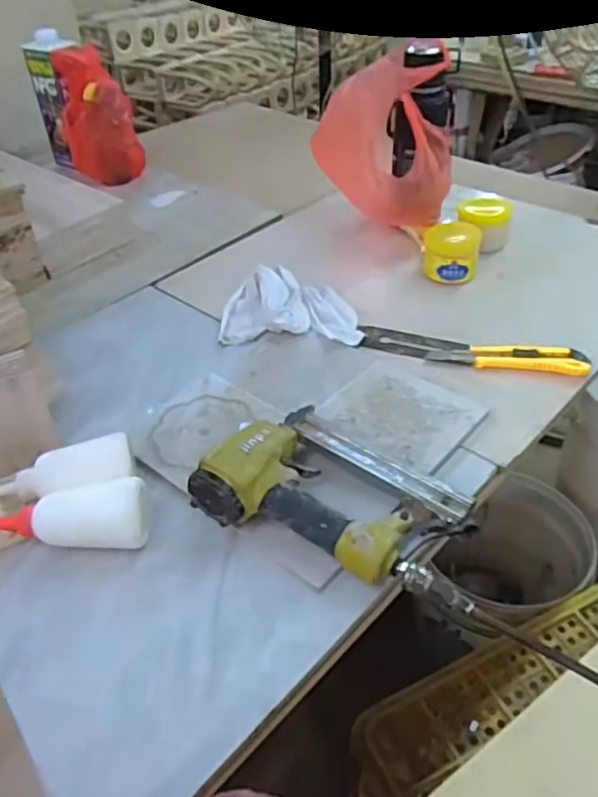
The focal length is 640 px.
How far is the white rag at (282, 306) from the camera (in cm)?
87.4
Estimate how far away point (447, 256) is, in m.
0.92
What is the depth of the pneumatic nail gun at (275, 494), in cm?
60.7
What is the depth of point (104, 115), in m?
1.19
